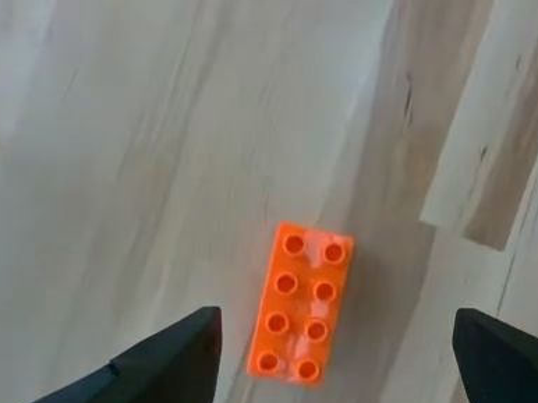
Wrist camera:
The arm's lateral step to align the jaws with the orange studded block @ (301, 304) is 1.2 centimetres left.
In the pointing direction, the distance still to close between the jaws and the orange studded block @ (301, 304) is 6.9 centimetres.
